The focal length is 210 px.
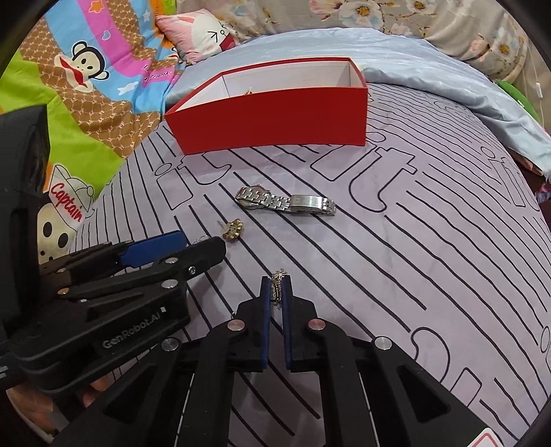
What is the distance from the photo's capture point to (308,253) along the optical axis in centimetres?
14.8

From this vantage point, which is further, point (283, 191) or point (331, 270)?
point (283, 191)

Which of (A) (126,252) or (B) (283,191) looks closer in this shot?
(A) (126,252)

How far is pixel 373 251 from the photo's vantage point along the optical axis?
0.453 feet

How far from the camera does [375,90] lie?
28.4 cm

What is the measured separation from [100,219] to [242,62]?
50.2 cm

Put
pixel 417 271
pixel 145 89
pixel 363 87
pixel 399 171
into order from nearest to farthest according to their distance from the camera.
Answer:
1. pixel 417 271
2. pixel 363 87
3. pixel 399 171
4. pixel 145 89

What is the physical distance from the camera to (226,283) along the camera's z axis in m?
0.147

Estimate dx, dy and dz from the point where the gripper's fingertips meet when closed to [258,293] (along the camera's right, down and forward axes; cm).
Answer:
(-1.3, 0.5, 0.9)

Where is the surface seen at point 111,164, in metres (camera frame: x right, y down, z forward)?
(-0.347, -0.142, 0.333)

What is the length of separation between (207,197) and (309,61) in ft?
0.920

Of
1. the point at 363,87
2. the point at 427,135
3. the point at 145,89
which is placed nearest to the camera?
the point at 363,87

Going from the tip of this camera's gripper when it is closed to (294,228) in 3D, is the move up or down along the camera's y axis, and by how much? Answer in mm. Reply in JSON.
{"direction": "up", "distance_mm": 39}

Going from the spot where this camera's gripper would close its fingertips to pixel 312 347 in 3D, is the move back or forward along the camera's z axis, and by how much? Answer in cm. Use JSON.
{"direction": "back", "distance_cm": 5.9}

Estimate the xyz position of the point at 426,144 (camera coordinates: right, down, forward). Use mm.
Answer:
(173, -101, 187)

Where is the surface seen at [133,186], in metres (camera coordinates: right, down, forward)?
(-0.199, -0.062, 0.245)

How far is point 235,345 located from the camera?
70 mm

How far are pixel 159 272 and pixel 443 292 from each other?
0.554ft

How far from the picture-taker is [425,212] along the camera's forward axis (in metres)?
0.144

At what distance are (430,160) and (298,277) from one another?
18.3cm

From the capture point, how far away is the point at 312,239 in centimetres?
15.3

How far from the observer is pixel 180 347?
6.5 centimetres

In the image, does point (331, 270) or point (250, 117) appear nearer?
point (331, 270)

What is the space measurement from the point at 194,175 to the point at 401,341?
0.815 ft

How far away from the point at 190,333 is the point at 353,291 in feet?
0.374

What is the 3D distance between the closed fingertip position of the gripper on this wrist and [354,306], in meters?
0.049

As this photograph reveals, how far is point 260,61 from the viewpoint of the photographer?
0.400 meters
